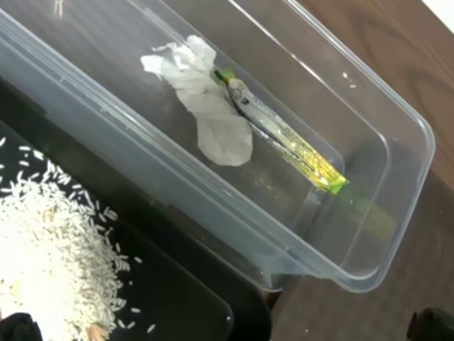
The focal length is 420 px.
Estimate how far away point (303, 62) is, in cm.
29.5
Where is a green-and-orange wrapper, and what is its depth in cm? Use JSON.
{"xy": [290, 153], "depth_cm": 31.6}
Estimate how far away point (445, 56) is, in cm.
47.3
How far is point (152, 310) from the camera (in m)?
0.288
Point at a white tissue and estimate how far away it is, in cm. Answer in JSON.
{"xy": [208, 94], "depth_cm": 29.7}
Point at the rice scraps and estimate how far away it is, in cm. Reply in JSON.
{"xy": [27, 249], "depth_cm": 26.6}
